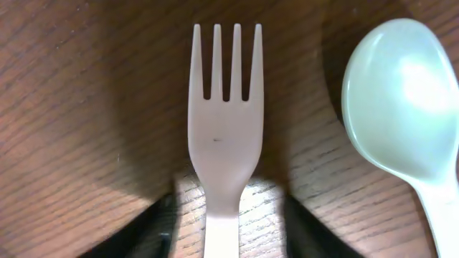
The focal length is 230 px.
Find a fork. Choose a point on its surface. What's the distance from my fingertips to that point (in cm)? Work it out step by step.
Where the fingertips would meet: at (226, 213), depth ≈ 9.5 cm
Fork: at (225, 122), depth ≈ 8.1 cm
Ahead = object depth - fingertip depth = 8.1 - 9.5 = -1.4 cm
Right of the fingertips ≈ 0.0 cm
Down from the fingertips ≈ -3.7 cm
Straight-line distance = sqrt(ahead^2 + right^2 + down^2) = sqrt((-1.4)^2 + 0.0^2 + (-3.7)^2) = 4.0 cm
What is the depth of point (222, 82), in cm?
7.7
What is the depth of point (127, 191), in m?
0.096
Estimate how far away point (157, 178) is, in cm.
9.3
